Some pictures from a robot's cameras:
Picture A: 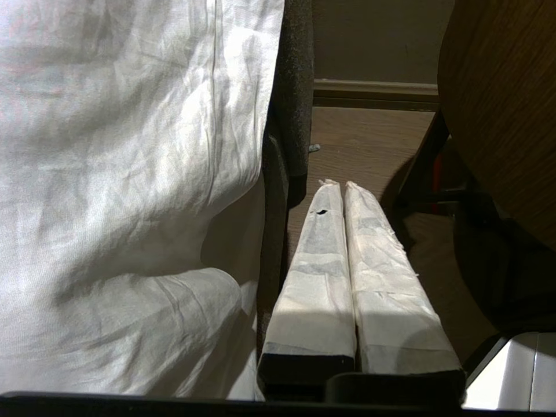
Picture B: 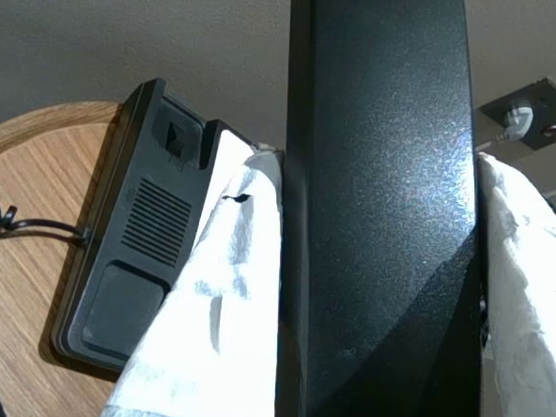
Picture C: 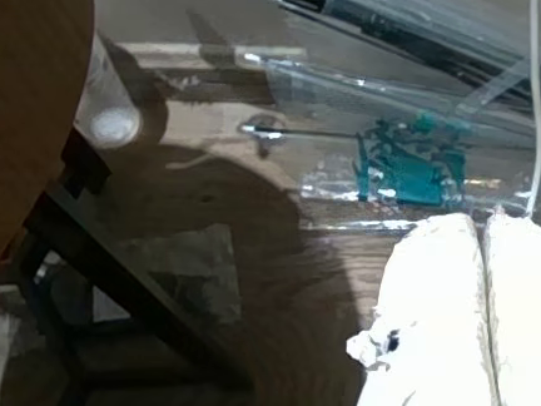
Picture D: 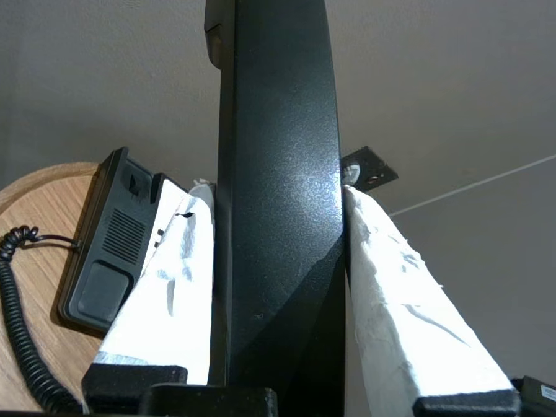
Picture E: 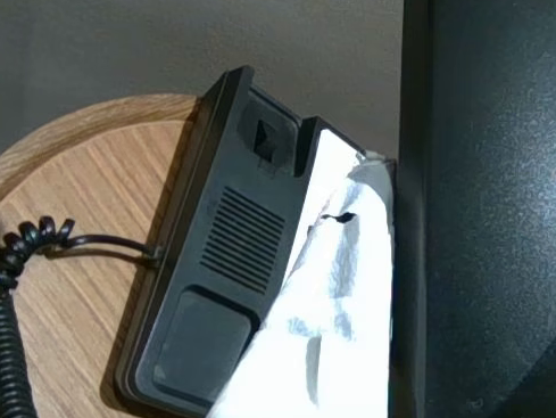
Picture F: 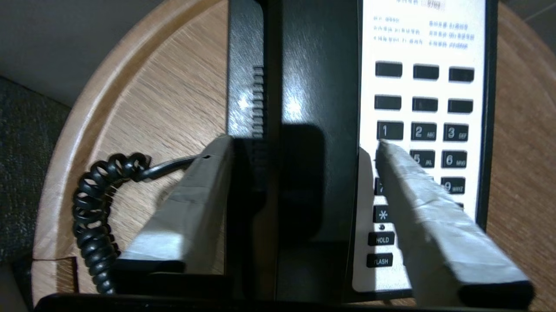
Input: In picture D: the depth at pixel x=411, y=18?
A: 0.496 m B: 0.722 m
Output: A
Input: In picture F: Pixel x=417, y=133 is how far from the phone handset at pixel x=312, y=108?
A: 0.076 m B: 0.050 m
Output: A
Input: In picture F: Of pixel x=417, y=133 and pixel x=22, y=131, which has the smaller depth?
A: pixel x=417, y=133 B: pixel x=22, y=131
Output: A
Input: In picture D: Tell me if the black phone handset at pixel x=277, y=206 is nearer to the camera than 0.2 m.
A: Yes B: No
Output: A
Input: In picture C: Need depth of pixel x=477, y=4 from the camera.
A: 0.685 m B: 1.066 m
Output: A
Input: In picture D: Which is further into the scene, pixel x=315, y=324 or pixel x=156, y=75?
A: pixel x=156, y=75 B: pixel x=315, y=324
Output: A
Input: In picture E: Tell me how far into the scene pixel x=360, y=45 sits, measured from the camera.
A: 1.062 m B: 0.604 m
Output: B
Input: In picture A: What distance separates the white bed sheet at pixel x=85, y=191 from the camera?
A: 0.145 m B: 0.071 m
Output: A
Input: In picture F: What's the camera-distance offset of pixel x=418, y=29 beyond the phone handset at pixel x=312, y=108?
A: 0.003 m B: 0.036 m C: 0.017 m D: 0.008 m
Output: B
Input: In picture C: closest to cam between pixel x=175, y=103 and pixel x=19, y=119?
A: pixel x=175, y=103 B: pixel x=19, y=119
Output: B
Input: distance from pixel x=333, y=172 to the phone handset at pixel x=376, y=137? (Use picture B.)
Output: 0.010 m.
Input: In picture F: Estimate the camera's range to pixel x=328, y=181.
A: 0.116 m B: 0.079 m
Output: A
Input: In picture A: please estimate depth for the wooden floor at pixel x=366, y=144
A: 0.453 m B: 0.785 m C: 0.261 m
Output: B
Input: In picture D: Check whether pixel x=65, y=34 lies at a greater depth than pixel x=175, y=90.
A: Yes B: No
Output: B
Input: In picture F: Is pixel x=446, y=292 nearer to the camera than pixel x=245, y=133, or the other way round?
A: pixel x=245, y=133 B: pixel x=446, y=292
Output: B
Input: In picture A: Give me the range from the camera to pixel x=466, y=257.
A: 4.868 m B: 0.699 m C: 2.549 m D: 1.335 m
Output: B
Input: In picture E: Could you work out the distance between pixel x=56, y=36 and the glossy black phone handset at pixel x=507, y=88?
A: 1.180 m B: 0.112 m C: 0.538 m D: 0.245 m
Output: C
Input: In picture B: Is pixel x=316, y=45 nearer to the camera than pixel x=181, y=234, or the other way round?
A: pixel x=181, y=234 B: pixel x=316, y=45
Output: B
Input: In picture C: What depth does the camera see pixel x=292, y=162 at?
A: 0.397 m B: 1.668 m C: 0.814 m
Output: C
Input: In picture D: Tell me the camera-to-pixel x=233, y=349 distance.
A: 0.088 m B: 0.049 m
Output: A
